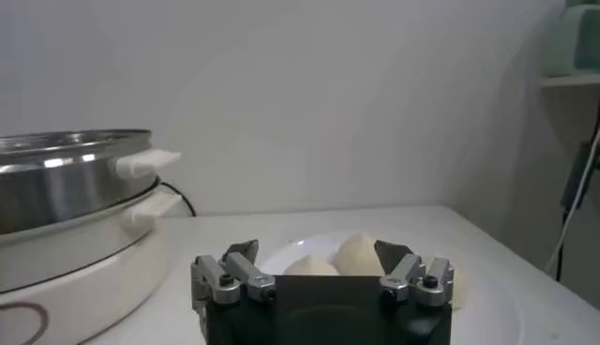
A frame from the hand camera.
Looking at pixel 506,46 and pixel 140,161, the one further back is pixel 506,46.
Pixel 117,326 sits 35.9cm from the camera.
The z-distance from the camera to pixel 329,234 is 54.4cm.
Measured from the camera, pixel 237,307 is 13.8cm away.
